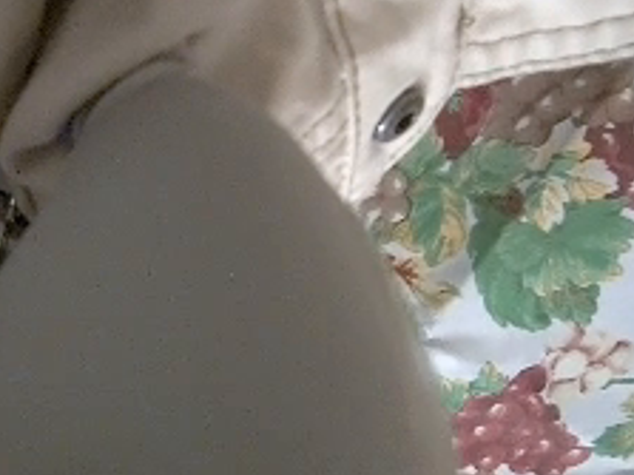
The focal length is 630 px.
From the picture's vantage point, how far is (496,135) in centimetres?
39.8

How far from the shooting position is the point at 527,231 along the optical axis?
1.298 feet

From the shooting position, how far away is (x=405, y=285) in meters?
0.41

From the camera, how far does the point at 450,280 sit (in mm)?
402

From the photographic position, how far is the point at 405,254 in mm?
408

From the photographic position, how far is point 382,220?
0.41 meters

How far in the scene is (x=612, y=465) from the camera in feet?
1.57
